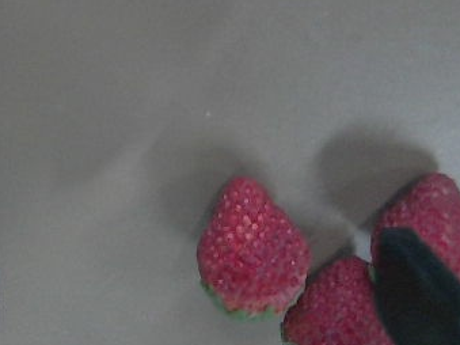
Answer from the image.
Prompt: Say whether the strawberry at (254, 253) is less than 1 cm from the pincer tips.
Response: nope

